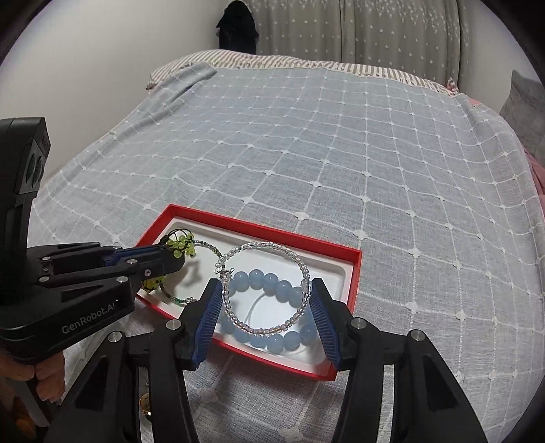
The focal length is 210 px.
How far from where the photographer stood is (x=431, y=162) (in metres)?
0.37

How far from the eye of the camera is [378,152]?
0.40 metres

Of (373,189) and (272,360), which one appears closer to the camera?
(272,360)

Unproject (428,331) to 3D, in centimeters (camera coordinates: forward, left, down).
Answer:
(15.0, -17.2, 10.8)

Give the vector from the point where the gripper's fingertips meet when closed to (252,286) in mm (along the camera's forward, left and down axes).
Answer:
(24, 12, 7)

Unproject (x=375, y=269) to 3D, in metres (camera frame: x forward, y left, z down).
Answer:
(0.211, -0.124, 0.046)

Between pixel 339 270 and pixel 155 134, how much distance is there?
2.236 feet

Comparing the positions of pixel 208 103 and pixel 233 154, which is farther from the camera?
pixel 208 103

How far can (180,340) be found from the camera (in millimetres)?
67

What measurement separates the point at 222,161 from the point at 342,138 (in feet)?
0.93

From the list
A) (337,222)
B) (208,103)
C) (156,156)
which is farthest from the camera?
(208,103)

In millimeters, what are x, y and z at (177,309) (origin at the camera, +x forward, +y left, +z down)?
(144, 69, 63)

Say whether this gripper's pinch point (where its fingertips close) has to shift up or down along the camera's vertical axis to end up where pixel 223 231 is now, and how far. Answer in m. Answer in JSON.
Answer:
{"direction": "up", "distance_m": 0.035}

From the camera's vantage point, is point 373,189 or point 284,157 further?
point 284,157

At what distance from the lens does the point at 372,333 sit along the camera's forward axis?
66mm

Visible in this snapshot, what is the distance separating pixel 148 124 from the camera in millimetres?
631

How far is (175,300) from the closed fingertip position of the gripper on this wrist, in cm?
8.3

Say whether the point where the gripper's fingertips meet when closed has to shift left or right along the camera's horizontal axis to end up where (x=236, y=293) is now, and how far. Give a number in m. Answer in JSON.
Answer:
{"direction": "left", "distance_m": 0.024}

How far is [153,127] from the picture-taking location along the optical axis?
0.62m

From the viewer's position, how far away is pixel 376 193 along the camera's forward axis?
0.30 meters

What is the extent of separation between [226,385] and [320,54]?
2.97 meters

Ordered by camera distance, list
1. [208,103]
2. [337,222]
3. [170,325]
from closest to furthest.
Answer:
[170,325] → [337,222] → [208,103]

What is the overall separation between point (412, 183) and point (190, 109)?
0.80 m

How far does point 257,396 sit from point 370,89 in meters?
0.85

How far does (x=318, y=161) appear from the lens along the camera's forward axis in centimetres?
37.0

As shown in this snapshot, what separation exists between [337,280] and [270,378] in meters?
0.10

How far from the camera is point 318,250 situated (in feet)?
0.56
